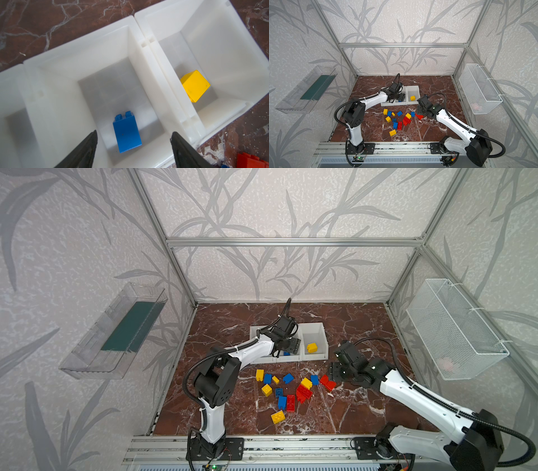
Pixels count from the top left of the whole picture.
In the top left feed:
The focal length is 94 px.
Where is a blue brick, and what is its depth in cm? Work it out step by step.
Pixel: (126, 135)
Opposite edges: (115, 134), (137, 128)
Apparent span = √((137 - 115)² + (134 - 128)²) = 23 px
True span ≈ 3.1 cm
Distance from the camera = focal length × true span / apparent span = 94 × 3.1 / 23 = 12.7 cm
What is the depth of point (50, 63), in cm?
9.6
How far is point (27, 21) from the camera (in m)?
0.178
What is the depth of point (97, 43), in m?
0.104
